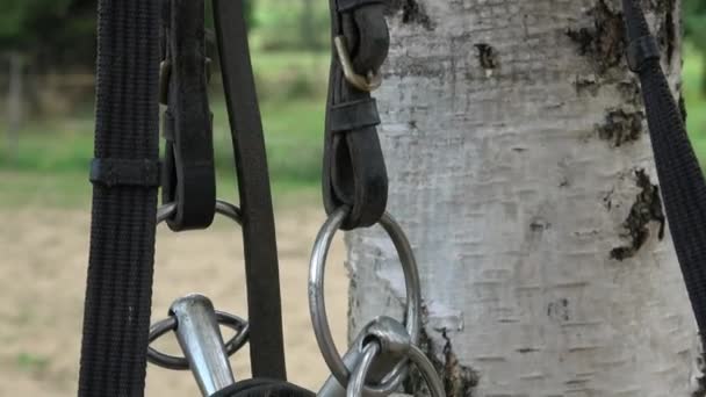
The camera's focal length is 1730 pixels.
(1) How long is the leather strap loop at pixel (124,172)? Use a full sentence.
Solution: Measured along its longest side, the leather strap loop at pixel (124,172) is about 2.6 cm.
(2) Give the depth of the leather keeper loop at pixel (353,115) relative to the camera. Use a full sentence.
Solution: The camera sees the leather keeper loop at pixel (353,115) at a depth of 67.0 cm.
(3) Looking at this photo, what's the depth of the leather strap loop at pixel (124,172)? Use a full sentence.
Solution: The distance from the camera to the leather strap loop at pixel (124,172) is 65.0 cm.
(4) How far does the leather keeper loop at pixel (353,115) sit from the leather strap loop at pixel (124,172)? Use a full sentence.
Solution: In the real scene, the leather strap loop at pixel (124,172) and the leather keeper loop at pixel (353,115) are separated by 9.1 cm, point to point.
